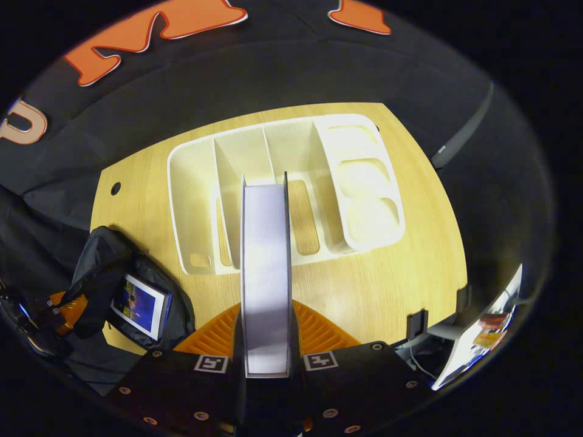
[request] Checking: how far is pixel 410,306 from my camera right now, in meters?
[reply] 0.335 m
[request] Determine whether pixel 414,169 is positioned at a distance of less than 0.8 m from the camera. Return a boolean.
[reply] true
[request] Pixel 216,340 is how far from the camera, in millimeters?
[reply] 80 mm
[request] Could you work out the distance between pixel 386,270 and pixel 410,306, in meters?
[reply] 0.124 m
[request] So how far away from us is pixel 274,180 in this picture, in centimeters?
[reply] 41.7 cm
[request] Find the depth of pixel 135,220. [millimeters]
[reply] 430 mm
